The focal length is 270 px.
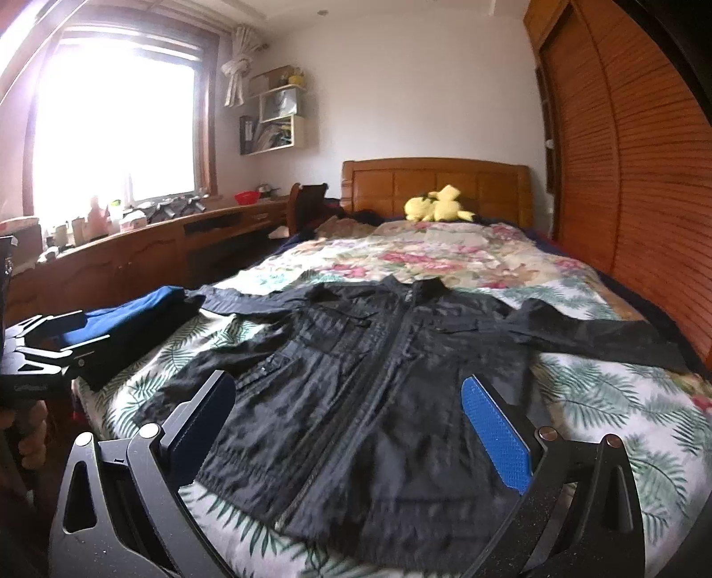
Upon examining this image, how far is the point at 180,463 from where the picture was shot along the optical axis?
2.39 inches

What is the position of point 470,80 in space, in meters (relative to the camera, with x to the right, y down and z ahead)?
(0.951, -1.680, 1.489)

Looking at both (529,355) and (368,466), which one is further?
(529,355)

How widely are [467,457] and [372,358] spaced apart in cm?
24.8

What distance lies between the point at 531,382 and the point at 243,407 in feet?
1.316

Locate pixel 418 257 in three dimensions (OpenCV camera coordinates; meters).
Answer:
(0.308, -0.166, 1.169)

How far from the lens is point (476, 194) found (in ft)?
5.704

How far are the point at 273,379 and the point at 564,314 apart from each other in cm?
64.9

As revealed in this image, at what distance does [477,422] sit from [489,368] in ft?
1.123

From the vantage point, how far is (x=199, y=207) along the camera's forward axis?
1.487 metres

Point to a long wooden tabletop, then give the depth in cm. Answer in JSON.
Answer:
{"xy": [160, 224], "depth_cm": 110.5}

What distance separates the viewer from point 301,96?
1.869 meters

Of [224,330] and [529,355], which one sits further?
[224,330]

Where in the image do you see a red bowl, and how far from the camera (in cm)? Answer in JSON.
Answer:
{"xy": [247, 197], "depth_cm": 197.8}

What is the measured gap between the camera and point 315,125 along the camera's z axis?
203.6 cm

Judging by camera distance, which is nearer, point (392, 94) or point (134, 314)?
point (134, 314)

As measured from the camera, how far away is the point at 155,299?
519 mm

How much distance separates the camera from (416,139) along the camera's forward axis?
1837mm

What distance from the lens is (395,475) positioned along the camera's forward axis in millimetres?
221
